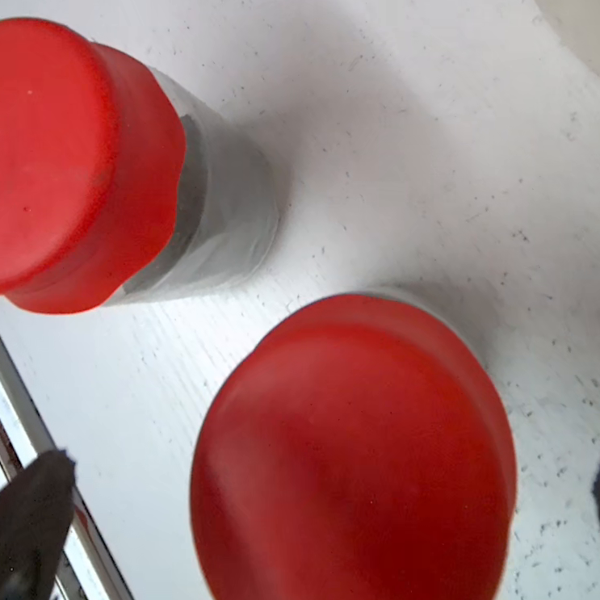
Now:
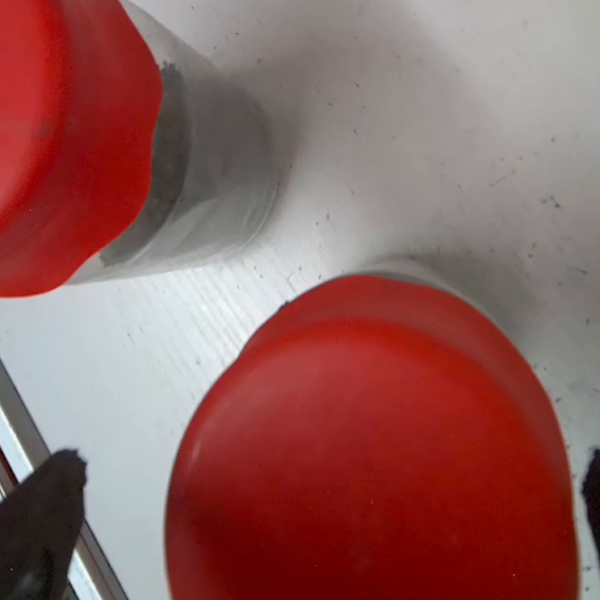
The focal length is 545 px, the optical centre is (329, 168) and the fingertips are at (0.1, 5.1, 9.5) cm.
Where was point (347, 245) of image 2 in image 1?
[340, 276]
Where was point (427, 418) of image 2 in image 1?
[411, 415]
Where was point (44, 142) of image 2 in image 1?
[99, 188]
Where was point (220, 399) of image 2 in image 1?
[231, 399]
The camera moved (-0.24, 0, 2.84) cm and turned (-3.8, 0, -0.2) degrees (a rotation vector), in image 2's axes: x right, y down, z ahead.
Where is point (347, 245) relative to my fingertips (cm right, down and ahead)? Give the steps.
In image 1: (340, 276)
Lens distortion: small
Corrected for the turn = (340, 276) rotated by (3.8, 0, 0.2) degrees = (340, 239)
Shift in x = 340 - 347 = -7 px, too small to triangulate
Depth ≈ 22.0 cm
Right of the camera ≈ 0.7 cm
Down from the camera ≈ 2.9 cm
From the fingertips = (right, down, depth) - fingertips = (0.7, 2.9, 22.0) - (0.1, 5.1, 9.5) = (0.6, -2.2, 12.5) cm
Between the fingers? no
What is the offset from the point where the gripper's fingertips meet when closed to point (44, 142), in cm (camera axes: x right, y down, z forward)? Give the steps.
In image 1: (99, 188)
Lens distortion: small
Corrected for the turn = (99, 188) rotated by (3.8, 0, 0.2) degrees = (99, 151)
Shift in x = 99 - 44 = 55 px
Pixels from centre = 99 - 329 = -230 px
Depth = (focal length × move right - pixels from centre × move ahead) / shift = (545 × (-0.24) - (-230) × 2.84) / 55 = (-130.8 - (-653.2)) / 55 = 522.4 / 55 = 9.5 cm
Right of the camera = (x - centre x) × depth / focal length = (44 - 329) × 9.5 / 545 = -5.0 cm
Down from the camera = (y - centre y) × depth / focal length = (142 - 168) × 9.5 / 545 = -0.5 cm
From the fingertips = (right, down, depth) - fingertips = (-5.0, -0.5, 9.5) - (0.1, 5.1, 9.5) = (-5.1, -5.6, 0.0) cm
Between the fingers? no
